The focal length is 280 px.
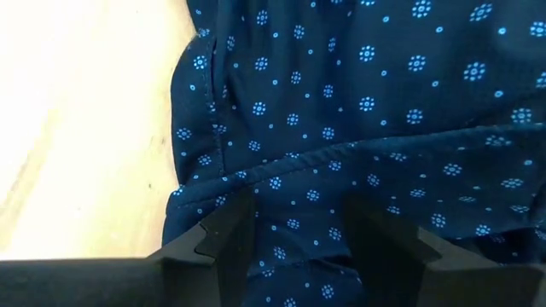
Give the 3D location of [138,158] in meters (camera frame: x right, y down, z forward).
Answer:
(-0.052, 0.001, 0.105)

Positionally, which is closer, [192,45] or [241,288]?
[241,288]

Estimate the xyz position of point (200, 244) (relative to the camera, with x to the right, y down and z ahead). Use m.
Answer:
(-0.017, 0.020, 0.064)

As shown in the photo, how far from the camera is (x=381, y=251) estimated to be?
7.7 centimetres

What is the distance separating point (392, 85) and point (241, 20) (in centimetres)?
6.5

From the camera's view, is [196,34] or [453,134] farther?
[196,34]

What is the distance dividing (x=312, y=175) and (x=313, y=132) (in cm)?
1.7

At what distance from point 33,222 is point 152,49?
3.01 inches

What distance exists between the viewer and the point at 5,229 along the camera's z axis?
94 mm

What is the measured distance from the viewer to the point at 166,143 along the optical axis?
0.11 meters

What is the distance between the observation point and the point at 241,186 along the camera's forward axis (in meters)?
0.10

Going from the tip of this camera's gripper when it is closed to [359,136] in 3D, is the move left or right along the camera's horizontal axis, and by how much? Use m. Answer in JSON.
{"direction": "right", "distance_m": 0.021}

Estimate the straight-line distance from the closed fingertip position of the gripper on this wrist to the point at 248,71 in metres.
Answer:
0.06

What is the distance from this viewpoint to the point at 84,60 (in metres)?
0.10

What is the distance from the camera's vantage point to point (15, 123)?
0.321 feet

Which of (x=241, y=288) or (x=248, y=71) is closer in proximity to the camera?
(x=241, y=288)

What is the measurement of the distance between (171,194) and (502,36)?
12.3 centimetres

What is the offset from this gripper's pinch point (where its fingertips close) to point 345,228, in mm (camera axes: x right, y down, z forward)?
(16, 9, -6)

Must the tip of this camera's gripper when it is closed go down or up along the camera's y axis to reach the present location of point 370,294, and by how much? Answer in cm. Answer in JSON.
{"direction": "down", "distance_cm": 2.4}

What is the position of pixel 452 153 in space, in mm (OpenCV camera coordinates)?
(60, -1, 92)

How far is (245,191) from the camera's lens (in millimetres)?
103

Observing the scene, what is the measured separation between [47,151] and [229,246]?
0.267 feet

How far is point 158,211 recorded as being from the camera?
10.5 cm

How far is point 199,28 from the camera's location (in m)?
0.11

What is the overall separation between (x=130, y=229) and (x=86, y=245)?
0.01 meters
